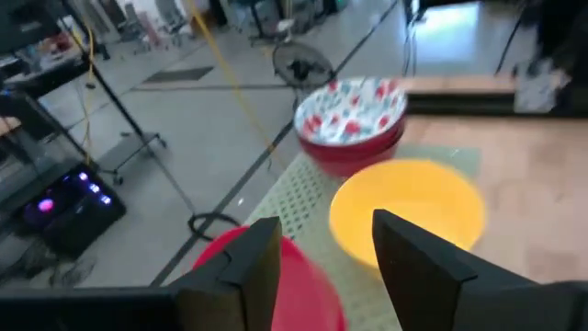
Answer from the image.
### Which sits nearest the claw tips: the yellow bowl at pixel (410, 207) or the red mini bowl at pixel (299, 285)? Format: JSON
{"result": "red mini bowl"}

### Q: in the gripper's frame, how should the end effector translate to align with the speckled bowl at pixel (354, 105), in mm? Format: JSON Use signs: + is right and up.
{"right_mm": 56, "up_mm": 6}

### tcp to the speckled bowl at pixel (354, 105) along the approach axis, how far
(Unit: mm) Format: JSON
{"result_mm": 256}

